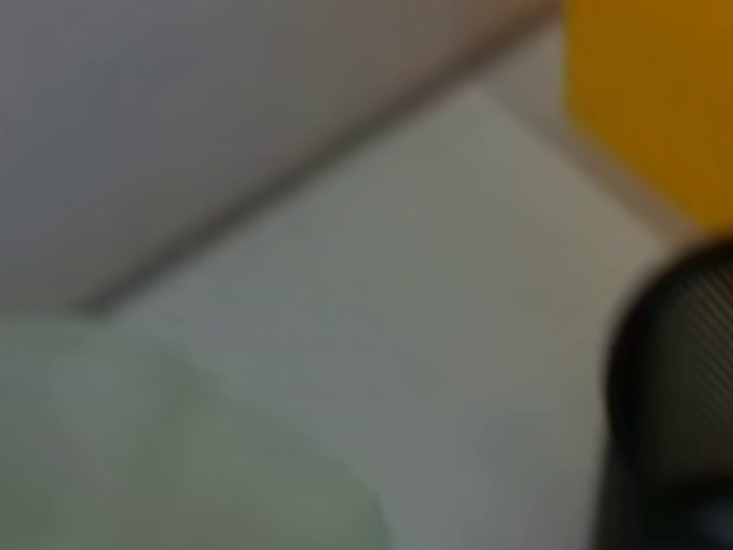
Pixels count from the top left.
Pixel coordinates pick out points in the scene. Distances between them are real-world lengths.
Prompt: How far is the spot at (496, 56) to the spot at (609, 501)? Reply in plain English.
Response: A straight line from the spot at (496, 56) to the spot at (609, 501) would be 22.6 cm long.

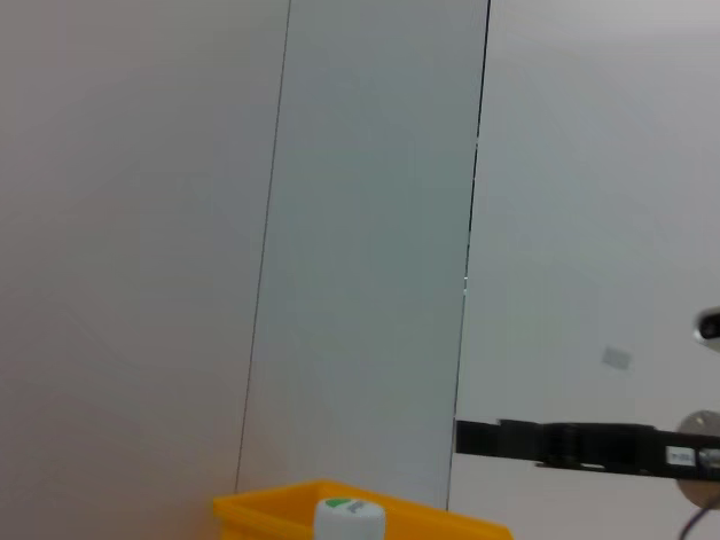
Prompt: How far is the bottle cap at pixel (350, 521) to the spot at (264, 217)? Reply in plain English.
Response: A straight line from the bottle cap at pixel (350, 521) to the spot at (264, 217) would be 36.2 cm long.

